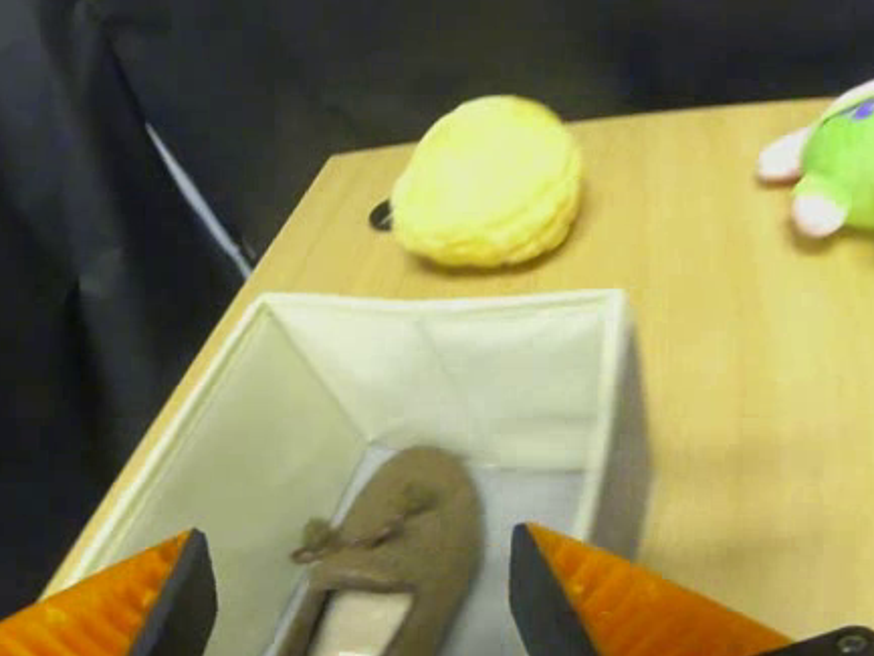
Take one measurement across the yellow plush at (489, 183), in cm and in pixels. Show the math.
Physical span ≈ 15.3 cm
Edges: (392, 183), (584, 183)
Apparent span = 584 - 392 = 192 px
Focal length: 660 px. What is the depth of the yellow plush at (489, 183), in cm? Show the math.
Distance from the camera = focal length * physical span / apparent span = 660 * 15.3 / 192 = 52.6 cm
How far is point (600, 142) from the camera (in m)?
0.631
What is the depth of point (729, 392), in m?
0.368
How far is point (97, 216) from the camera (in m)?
0.883
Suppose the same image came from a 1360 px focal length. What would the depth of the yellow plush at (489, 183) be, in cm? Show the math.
Distance from the camera = focal length * physical span / apparent span = 1360 * 15.3 / 192 = 108.4 cm
